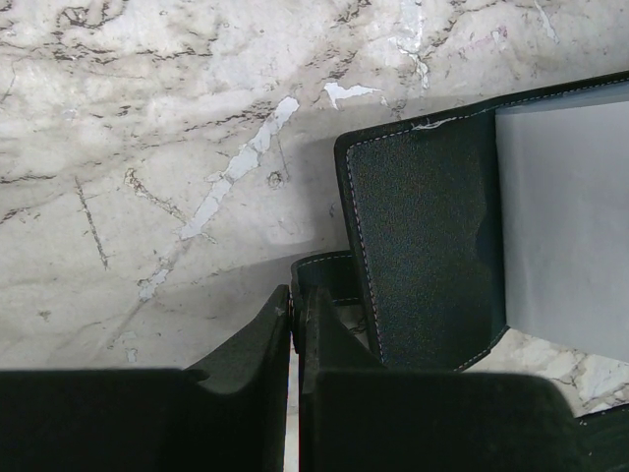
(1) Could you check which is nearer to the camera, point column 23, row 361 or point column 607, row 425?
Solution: point column 23, row 361
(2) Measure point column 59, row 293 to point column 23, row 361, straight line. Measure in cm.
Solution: 2.9 cm
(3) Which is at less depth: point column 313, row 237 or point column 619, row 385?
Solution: point column 313, row 237
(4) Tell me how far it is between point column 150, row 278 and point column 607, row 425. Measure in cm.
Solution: 25.8 cm
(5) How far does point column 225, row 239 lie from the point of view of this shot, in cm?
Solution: 15.8 cm
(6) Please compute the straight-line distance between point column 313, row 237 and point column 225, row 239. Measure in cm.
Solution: 3.3 cm
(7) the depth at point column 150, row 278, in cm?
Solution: 15.5 cm
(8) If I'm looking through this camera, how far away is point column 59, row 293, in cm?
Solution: 14.9 cm
